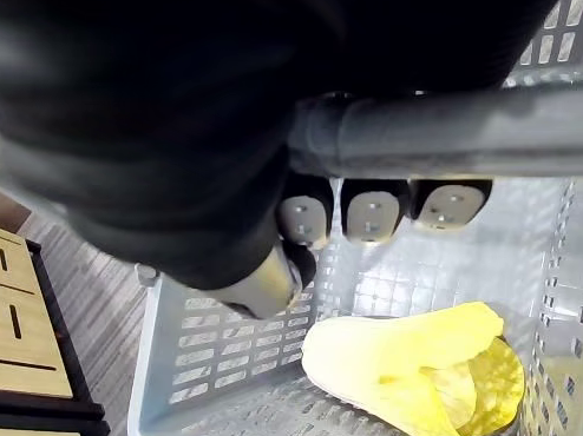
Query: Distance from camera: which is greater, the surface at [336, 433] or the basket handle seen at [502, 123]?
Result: the surface at [336, 433]
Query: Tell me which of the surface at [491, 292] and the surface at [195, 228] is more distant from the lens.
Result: the surface at [491, 292]
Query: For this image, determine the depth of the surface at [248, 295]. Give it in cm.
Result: 9.0 cm
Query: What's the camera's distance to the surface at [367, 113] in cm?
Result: 6.4 cm
